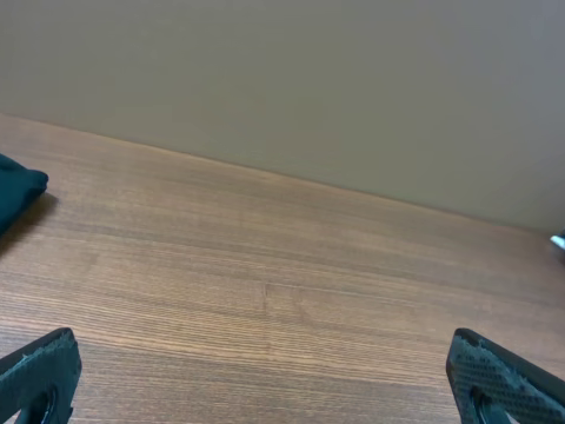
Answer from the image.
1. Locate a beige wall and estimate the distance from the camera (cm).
(266, 71), 54 centimeters
